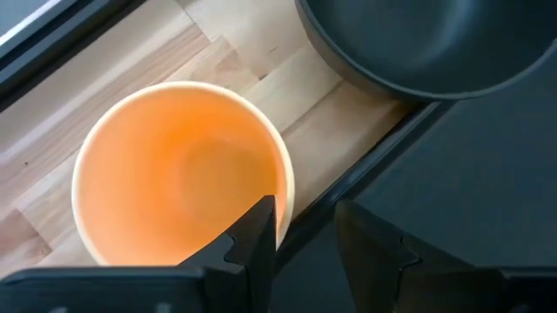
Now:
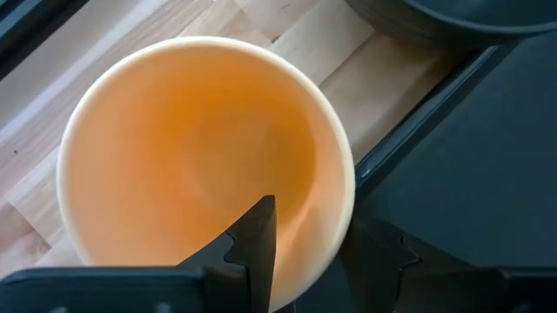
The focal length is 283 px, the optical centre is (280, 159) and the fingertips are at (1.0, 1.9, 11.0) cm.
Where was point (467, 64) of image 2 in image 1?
[419, 111]
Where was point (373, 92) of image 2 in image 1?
[345, 126]
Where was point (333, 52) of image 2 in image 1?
[311, 91]
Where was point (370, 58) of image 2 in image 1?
[343, 98]
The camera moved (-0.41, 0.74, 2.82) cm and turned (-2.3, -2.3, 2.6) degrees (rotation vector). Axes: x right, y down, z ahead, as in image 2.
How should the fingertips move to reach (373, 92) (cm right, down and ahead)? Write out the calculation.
In image 1: (345, 126)
Lens distortion: small
Corrected for the turn = (345, 126) rotated by (2.3, 2.3, -2.6) degrees = (356, 111)
Shift in y = 111 - 92 = 19 px
Pixels from centre = 111 - 159 = -48 px
Depth = (focal length * move down - pixels from centre * move ahead) / shift = (283 * 0.74 - (-48) * 2.82) / 19 = (209.42 - (-135.36)) / 19 = 344.78 / 19 = 18.1 cm
Right of the camera = (x - centre x) * depth / focal length = (373 - 280) * 18.1 / 283 = 5.9 cm
Down from the camera = (y - centre y) * depth / focal length = (92 - 159) * 18.1 / 283 = -4.3 cm
From the fingertips = (right, down, depth) - fingertips = (5.9, -4.3, 18.1) - (1.0, 1.9, 11.0) = (4.9, -6.2, 7.1) cm
Between the fingers? no
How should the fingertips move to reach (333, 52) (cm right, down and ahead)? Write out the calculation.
In image 1: (311, 91)
Lens distortion: small
Corrected for the turn = (311, 91) rotated by (2.3, 2.3, -2.6) degrees = (320, 77)
Shift in y = 77 - 52 = 25 px
Pixels from centre = 77 - 159 = -82 px
Depth = (focal length * move down - pixels from centre * move ahead) / shift = (283 * 0.74 - (-82) * 2.82) / 25 = (209.42 - (-231.24)) / 25 = 440.66 / 25 = 17.6 cm
Right of the camera = (x - centre x) * depth / focal length = (333 - 280) * 17.6 / 283 = 3.3 cm
Down from the camera = (y - centre y) * depth / focal length = (52 - 159) * 17.6 / 283 = -6.7 cm
From the fingertips = (right, down, depth) - fingertips = (3.3, -6.7, 17.6) - (1.0, 1.9, 11.0) = (2.3, -8.6, 6.6) cm
Between the fingers? no
